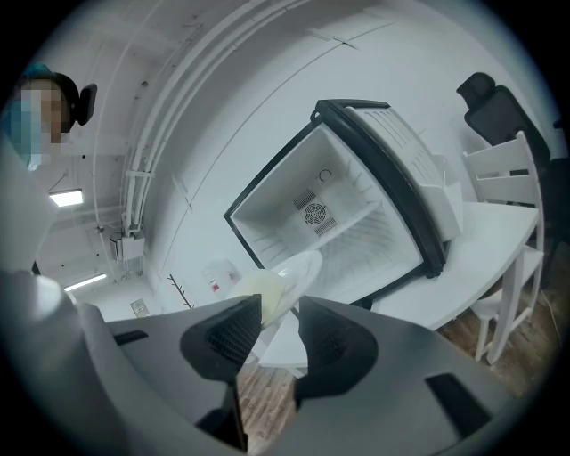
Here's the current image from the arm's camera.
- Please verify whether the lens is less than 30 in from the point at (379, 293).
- yes
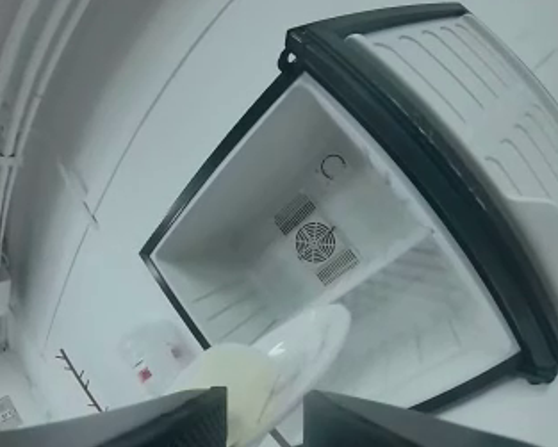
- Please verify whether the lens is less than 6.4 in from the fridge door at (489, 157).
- no
